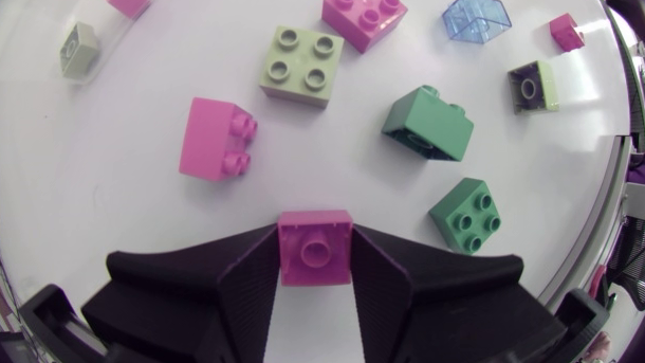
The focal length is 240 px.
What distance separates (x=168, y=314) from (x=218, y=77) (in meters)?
0.114

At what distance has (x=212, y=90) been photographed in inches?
4.36

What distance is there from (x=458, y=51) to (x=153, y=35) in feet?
0.635

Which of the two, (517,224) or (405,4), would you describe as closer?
(405,4)

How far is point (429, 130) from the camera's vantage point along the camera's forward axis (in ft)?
0.287

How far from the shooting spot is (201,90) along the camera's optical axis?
0.362 feet

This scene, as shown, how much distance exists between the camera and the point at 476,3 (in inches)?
3.29

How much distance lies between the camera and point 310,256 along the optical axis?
97 mm

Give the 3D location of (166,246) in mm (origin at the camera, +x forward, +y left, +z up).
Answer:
(119, 94, -41)

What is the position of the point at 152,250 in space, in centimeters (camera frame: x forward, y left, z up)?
(11.9, 10.6, -4.6)

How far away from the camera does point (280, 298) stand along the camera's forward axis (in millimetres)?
126

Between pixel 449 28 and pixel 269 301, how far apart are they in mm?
172

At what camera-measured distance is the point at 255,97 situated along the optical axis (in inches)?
4.44

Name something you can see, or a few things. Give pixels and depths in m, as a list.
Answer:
- red brick [315,244]: 0.099 m

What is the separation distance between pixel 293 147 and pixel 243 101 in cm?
3.5

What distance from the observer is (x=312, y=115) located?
4.54 inches
